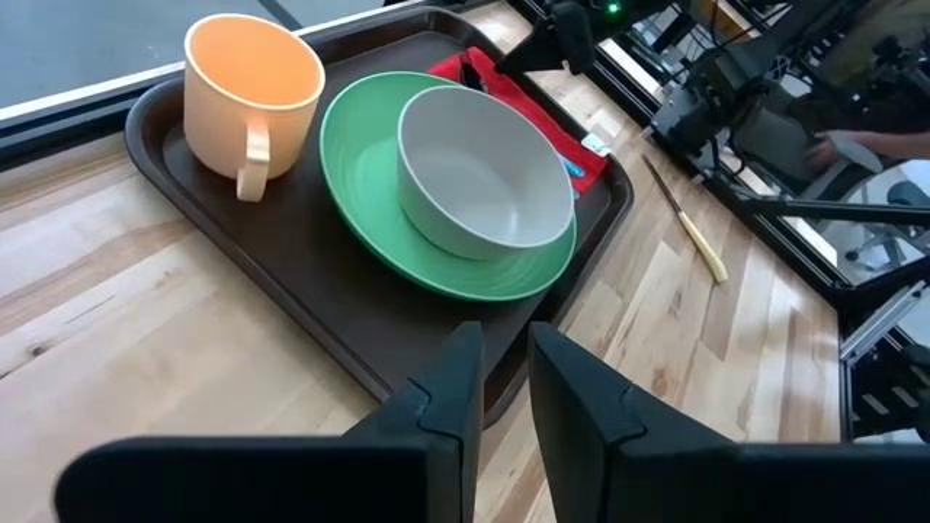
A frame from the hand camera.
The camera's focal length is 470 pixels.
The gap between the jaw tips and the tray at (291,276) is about 10.8 inches.
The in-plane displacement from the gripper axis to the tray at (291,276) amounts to 5.5 inches to the left and 2.7 inches down.
